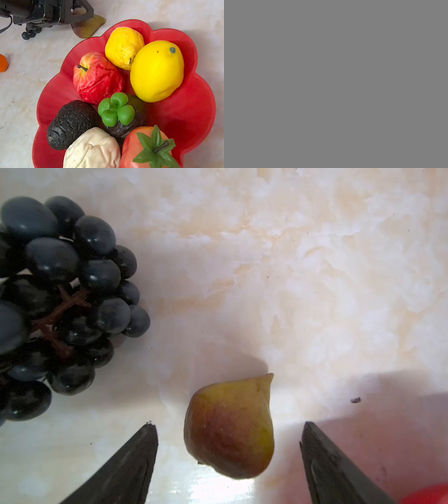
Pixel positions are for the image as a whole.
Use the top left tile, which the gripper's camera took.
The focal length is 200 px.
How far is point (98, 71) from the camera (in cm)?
27.0
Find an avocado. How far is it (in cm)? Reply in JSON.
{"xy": [70, 126], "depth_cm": 26.1}
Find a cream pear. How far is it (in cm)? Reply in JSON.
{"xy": [89, 166], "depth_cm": 22.3}
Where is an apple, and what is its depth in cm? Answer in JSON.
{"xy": [96, 77], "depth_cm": 27.0}
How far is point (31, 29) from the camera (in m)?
0.50
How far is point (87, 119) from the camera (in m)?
0.27
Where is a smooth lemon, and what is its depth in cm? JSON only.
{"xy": [157, 71], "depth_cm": 21.9}
